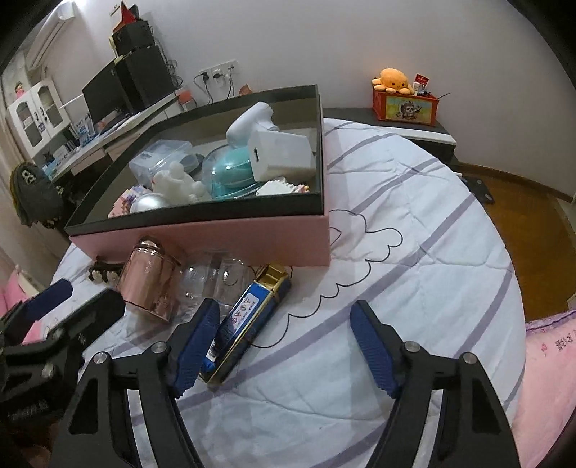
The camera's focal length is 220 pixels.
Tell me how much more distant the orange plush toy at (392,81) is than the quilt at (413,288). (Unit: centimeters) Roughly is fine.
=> Around 61 cm.
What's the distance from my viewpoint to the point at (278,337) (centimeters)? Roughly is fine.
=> Around 12 cm.
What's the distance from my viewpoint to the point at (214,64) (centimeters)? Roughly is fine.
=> Around 92 cm.
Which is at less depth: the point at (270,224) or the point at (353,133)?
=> The point at (270,224).
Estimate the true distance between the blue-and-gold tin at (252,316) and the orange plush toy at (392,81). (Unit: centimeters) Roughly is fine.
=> Around 115 cm.
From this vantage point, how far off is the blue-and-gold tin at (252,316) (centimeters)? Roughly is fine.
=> Around 12 cm.
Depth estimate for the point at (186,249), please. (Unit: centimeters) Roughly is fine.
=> Around 15 cm.
